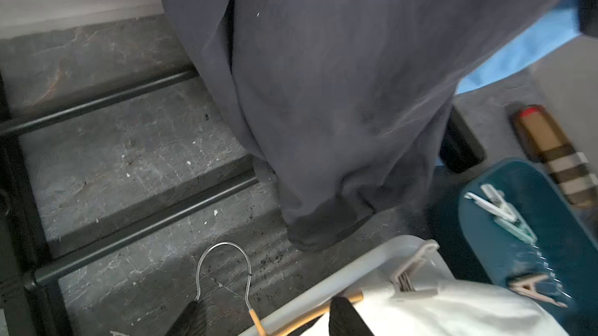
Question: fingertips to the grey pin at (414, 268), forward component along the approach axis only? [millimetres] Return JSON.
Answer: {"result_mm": 103}

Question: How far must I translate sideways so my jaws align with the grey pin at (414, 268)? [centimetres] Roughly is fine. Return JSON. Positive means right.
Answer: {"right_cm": 12}

